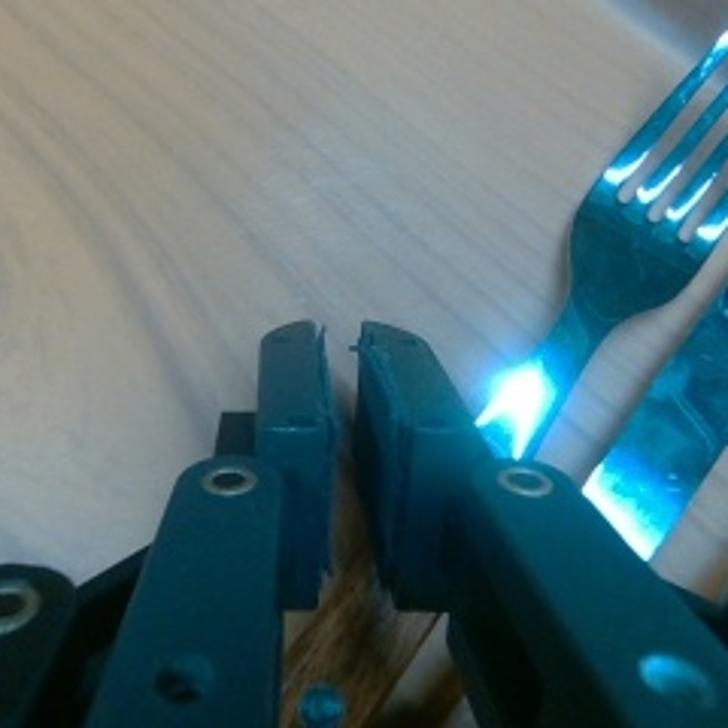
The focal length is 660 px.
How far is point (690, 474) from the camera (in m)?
0.106
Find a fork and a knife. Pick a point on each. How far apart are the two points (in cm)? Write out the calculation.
Fork: at (635, 259), depth ≈ 11.8 cm
Knife: at (690, 417), depth ≈ 10.8 cm
Gap in the image plane ≈ 2.8 cm
Depth gap = 11.8 - 10.8 = 1.0 cm
Straight-line distance = √(gap in the image plane² + depth gap²) = √(2.8² + 1.0²) = 3.0 cm
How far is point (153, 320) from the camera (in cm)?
11.5
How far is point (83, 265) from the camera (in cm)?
11.8
